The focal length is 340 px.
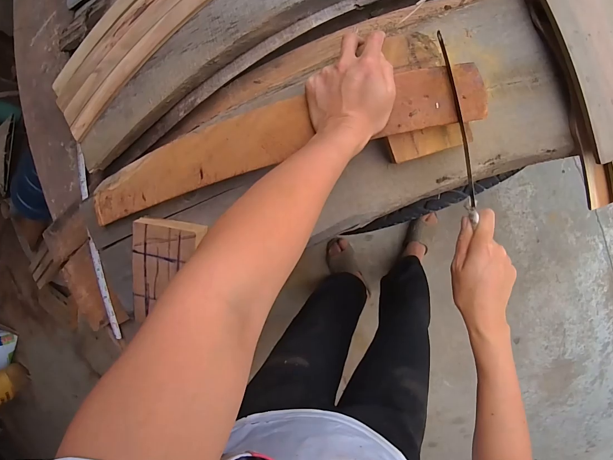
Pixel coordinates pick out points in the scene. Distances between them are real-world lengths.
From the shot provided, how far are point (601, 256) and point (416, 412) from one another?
3.502 feet

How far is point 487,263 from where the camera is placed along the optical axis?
0.324m

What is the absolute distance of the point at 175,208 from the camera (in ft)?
1.537

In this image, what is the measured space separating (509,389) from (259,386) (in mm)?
370

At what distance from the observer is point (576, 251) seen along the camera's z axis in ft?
3.193

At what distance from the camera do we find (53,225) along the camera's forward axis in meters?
0.550

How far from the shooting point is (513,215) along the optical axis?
100.1 cm

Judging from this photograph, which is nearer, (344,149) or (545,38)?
(344,149)

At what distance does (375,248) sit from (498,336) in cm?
80.8

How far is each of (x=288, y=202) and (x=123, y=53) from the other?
16.33 inches

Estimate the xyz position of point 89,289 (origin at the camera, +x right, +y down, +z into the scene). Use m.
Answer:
(-0.419, 0.101, 0.553)

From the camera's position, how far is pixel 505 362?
0.996ft

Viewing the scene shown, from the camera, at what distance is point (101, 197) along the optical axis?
1.507 feet

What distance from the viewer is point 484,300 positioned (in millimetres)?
323

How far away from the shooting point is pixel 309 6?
39.7 cm

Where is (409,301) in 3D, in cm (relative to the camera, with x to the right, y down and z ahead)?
(22.9, 15.8, 72.2)

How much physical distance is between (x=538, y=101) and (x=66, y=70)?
74.0 centimetres

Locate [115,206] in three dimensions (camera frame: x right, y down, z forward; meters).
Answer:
(-0.286, -0.042, 0.454)

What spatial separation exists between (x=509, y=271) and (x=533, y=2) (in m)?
0.396
